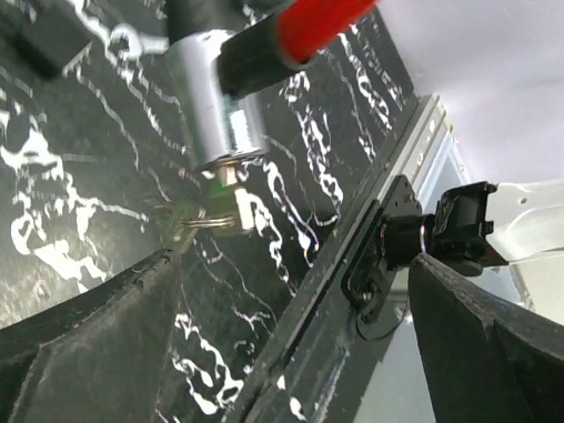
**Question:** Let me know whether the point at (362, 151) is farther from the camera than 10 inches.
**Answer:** Yes

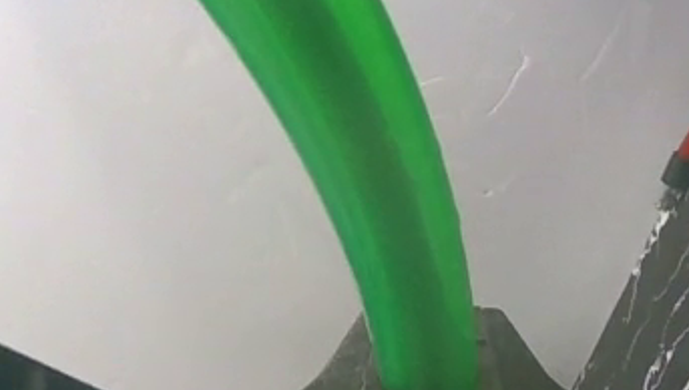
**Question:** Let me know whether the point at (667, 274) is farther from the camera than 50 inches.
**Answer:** No

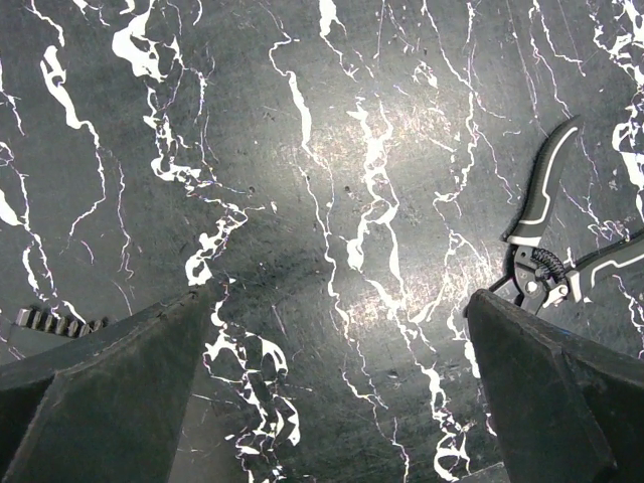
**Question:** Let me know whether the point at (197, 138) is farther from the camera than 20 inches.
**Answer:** No

